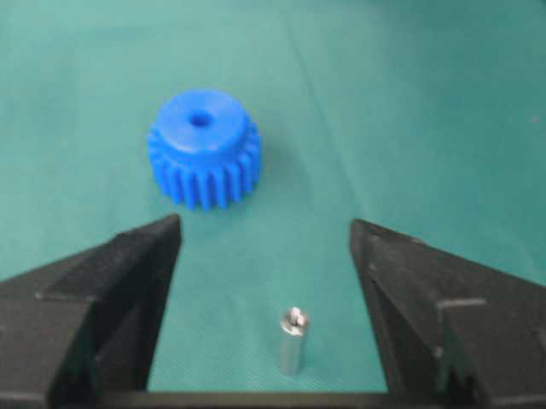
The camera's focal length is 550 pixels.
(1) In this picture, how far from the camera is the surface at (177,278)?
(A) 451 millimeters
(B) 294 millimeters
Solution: B
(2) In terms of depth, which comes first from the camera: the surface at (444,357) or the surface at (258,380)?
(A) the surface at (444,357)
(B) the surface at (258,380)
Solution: A
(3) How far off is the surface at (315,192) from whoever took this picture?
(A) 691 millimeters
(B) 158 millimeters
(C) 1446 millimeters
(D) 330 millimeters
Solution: D
